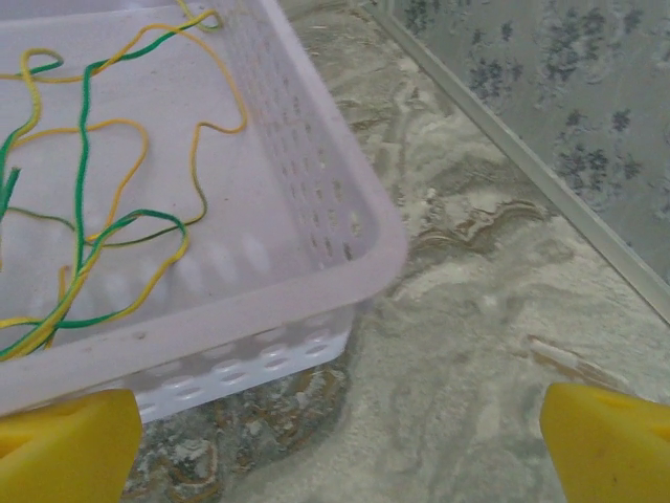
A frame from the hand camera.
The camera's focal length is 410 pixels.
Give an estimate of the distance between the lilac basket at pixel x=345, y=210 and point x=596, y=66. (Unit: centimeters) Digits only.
22.9
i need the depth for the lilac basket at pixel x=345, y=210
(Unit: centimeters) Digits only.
13.7
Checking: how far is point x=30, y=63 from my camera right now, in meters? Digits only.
0.264
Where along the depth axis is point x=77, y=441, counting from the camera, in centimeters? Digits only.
7.4
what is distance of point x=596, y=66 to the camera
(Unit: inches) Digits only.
10.2
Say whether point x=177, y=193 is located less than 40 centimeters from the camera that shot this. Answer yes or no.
yes
